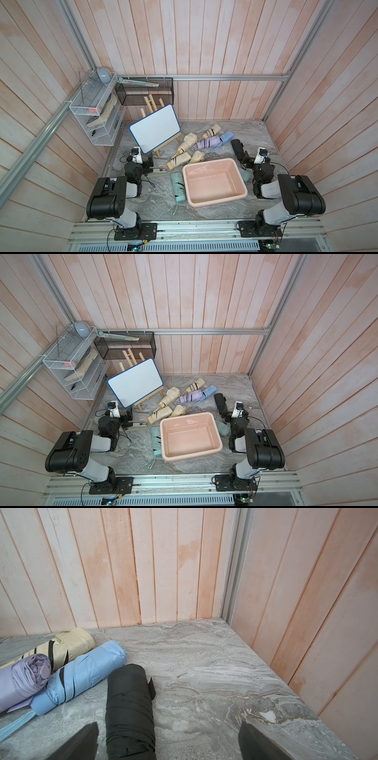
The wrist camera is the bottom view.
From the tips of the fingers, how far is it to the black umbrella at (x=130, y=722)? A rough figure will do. About 12 centimeters
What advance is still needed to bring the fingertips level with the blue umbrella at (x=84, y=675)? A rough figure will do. About 14 centimeters
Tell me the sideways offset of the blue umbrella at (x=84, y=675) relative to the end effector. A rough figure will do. Left by 14 centimeters
